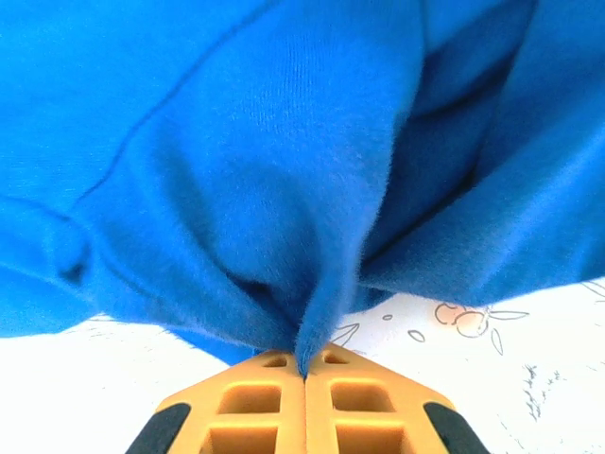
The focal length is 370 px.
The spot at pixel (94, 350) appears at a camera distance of 15.2 cm.
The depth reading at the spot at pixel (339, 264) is 8.5 cm.
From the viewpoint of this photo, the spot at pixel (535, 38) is 7.6 cm away.
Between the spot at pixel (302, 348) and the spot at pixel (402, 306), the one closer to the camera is the spot at pixel (302, 348).
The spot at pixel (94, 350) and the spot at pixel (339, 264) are 12.4 cm apart.
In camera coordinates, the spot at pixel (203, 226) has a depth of 9.9 cm.
